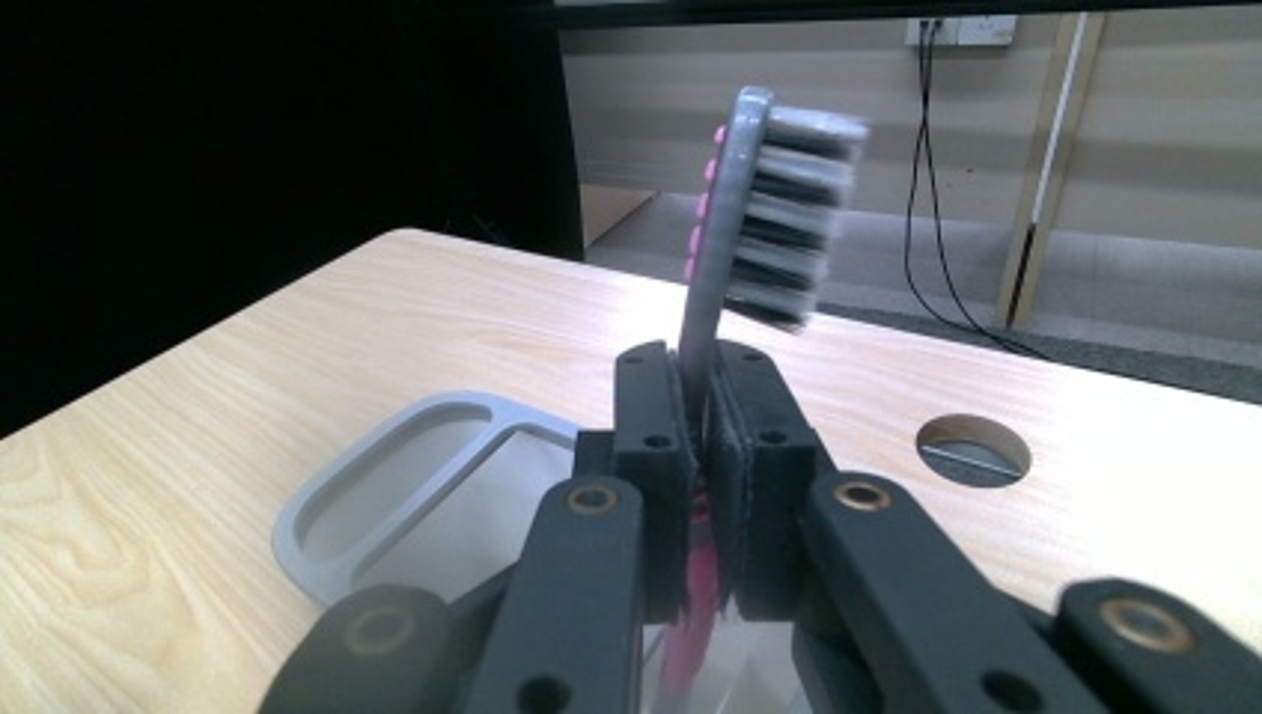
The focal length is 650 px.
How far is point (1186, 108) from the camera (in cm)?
103.8
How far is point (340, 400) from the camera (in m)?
0.42
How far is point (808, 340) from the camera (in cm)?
40.0
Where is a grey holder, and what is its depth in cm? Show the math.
Location: (415, 513)
Edges: (307, 592), (552, 418)
Size in pixels = sqrt((552 - 307)**2 + (592 - 418)**2) = 301 px
Real size ~ 7.9 cm
Depth = focal length * real size / size in pixels = 650 * 7.9 / 301 = 17.1 cm
